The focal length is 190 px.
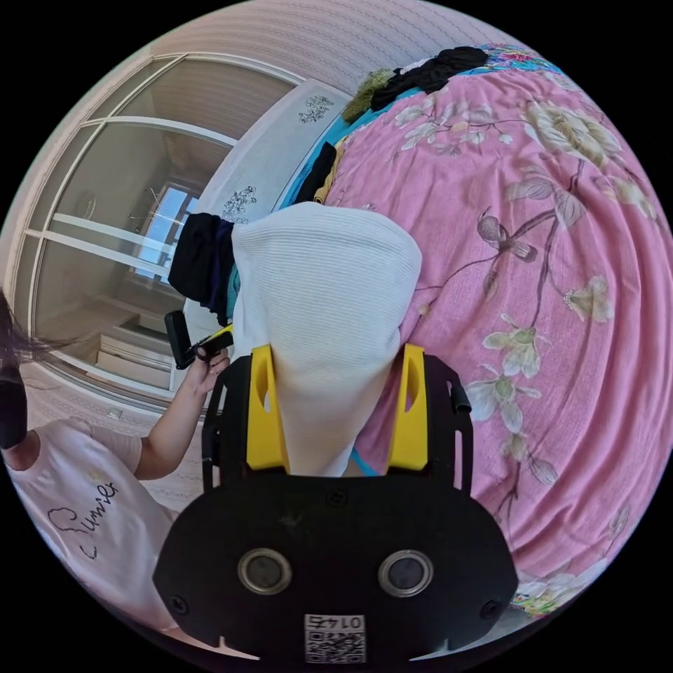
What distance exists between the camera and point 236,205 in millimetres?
1191

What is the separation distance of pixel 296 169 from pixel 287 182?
0.17m

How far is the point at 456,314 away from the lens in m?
0.18

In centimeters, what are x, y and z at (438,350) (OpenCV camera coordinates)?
(10.3, 0.8, 18.7)

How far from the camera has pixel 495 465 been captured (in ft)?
0.35

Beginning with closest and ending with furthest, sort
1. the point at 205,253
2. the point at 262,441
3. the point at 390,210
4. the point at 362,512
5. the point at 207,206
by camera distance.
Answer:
1. the point at 362,512
2. the point at 262,441
3. the point at 390,210
4. the point at 205,253
5. the point at 207,206

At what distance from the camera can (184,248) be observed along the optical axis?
68.2 centimetres

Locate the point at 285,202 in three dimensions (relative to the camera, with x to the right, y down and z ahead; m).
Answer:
(-0.429, -1.150, 1.327)

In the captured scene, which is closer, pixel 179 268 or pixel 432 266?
pixel 432 266

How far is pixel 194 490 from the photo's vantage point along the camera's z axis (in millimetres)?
980

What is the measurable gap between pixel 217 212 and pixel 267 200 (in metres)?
0.41

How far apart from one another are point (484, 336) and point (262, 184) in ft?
6.03

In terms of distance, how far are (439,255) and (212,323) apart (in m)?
1.88

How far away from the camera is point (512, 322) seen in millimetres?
131

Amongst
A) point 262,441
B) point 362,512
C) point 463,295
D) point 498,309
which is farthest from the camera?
point 463,295

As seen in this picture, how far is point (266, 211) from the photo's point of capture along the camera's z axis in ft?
4.33

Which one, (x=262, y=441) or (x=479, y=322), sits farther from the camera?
(x=479, y=322)

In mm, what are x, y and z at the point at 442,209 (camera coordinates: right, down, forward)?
(146, -186, 213)

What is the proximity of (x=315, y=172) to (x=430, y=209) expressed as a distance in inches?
26.30

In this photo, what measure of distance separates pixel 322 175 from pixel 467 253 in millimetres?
731

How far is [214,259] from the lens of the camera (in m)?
0.70

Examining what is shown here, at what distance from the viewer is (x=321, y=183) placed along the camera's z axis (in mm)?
617

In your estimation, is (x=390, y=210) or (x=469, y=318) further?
(x=390, y=210)
